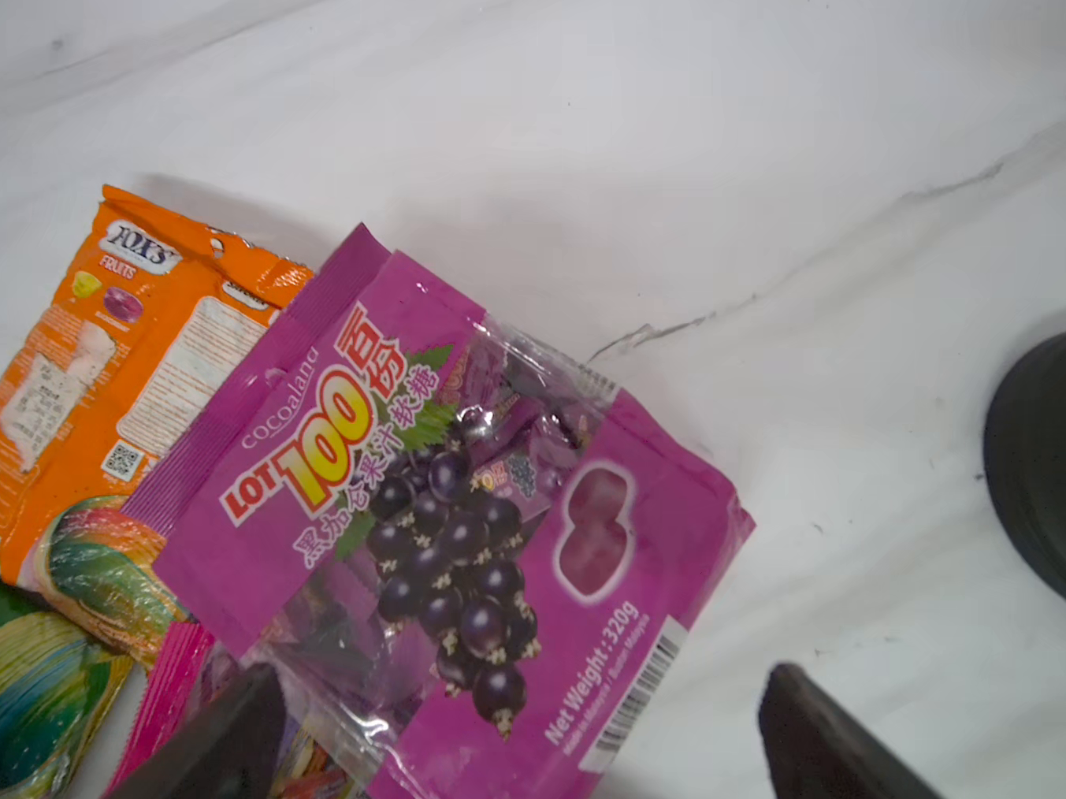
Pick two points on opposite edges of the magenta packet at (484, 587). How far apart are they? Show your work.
Real span: about 15.9 cm
Edge pixels: (263, 400), (637, 716)
Span in pixels = sqrt((637 - 263)^2 + (716 - 400)^2) = 490 px
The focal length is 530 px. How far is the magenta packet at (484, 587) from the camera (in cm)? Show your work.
Distance from the camera = focal length * real span / span in pixels = 530 * 15.9 / 490 = 17.2 cm
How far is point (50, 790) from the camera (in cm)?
19.2
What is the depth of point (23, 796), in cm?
19.1
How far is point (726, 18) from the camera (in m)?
0.266
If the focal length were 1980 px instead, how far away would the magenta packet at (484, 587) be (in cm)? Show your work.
Distance from the camera = focal length * real span / span in pixels = 1980 * 15.9 / 490 = 64.2 cm
